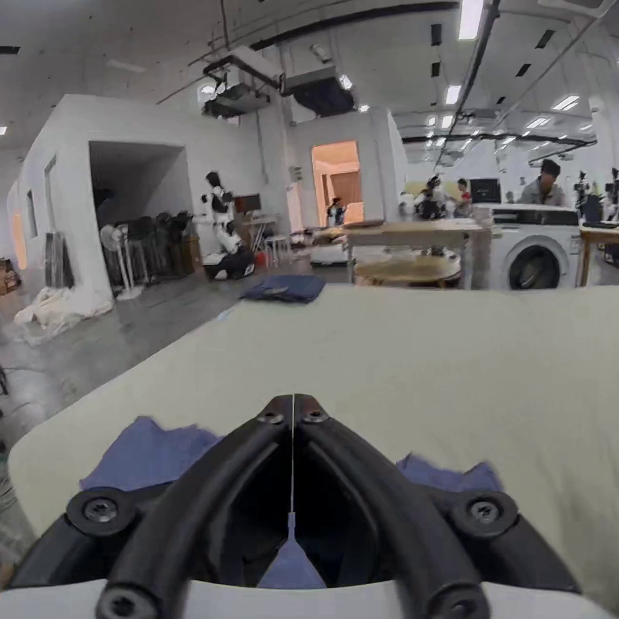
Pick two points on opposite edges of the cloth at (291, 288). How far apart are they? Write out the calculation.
True size ≈ 27.4 cm
Edges: (250, 288), (322, 289)
Size in the image = √((322 − 250)² + (289 − 288)²) = 72 px
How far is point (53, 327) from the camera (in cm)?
230.6
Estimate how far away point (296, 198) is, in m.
6.458
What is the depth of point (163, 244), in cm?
448.8
